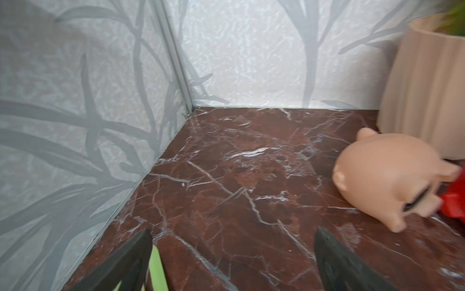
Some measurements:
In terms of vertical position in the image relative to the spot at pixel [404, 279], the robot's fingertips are further up.
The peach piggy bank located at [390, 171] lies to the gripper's right.
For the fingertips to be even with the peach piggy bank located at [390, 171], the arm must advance 9 cm.
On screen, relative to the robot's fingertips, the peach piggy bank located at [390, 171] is higher.
